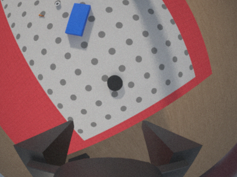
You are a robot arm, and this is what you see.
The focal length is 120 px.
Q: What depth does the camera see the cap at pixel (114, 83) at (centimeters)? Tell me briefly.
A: Somewhere near 30.0 centimetres.
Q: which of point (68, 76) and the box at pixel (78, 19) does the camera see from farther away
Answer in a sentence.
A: Point (68, 76) is the more distant one.
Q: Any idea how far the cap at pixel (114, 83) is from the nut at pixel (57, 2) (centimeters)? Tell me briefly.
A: Approximately 28.1 centimetres.
